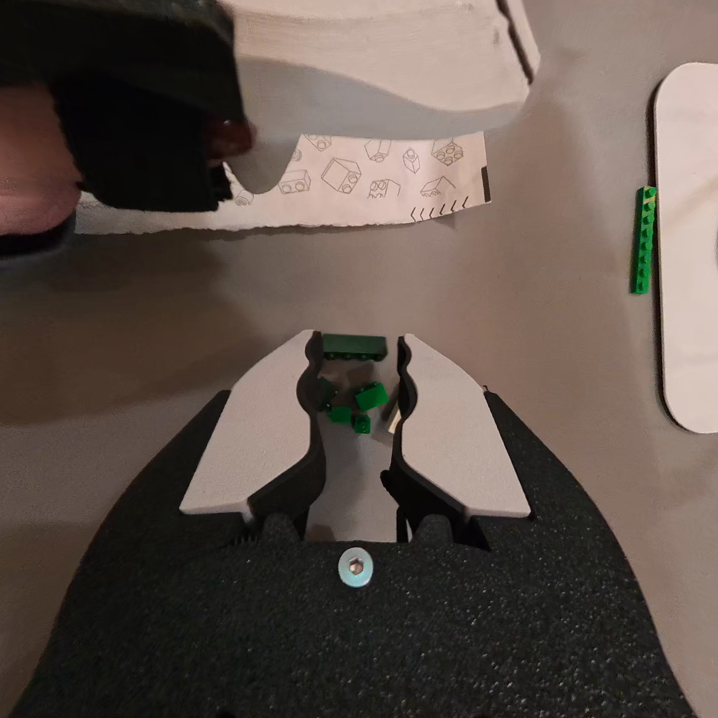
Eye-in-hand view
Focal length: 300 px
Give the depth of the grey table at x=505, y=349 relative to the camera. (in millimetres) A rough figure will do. It's 175 mm away.
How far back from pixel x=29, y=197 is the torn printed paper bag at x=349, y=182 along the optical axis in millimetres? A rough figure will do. Just about 83 mm.
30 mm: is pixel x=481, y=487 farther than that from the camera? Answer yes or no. Yes.
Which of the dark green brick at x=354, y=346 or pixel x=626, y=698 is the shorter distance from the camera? I'd say pixel x=626, y=698.
